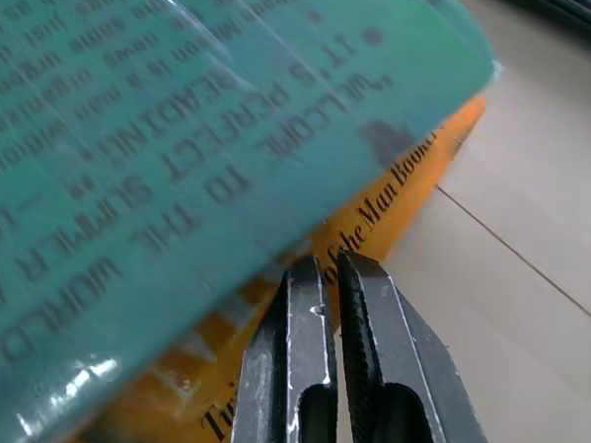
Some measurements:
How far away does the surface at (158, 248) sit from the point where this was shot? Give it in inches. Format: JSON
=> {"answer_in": 2.8}
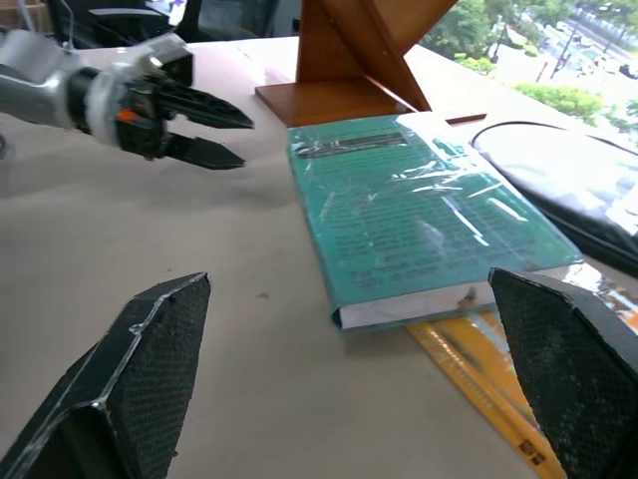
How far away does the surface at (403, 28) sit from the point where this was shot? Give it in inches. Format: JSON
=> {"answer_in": 16.6}
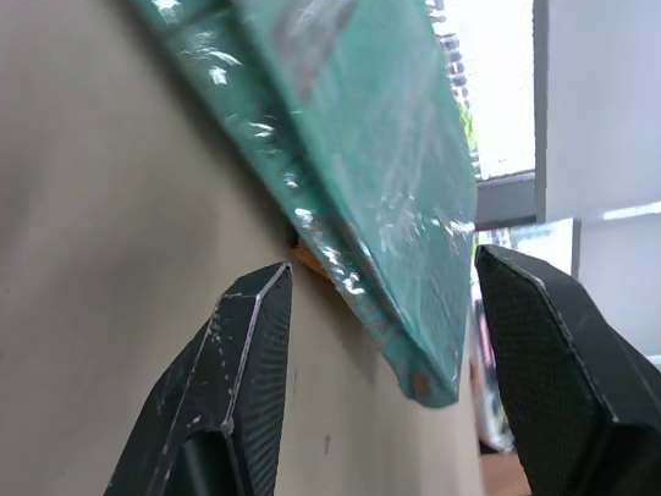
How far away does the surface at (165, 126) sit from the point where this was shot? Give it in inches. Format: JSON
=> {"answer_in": 4.5}
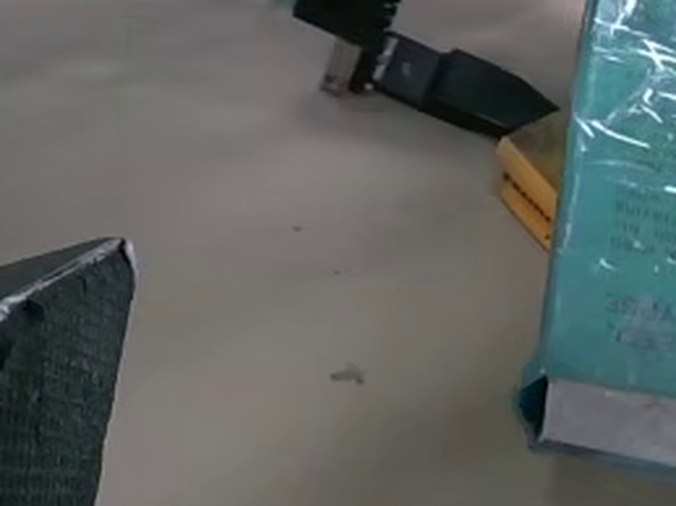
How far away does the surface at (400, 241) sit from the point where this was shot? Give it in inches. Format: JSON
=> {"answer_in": 11.5}
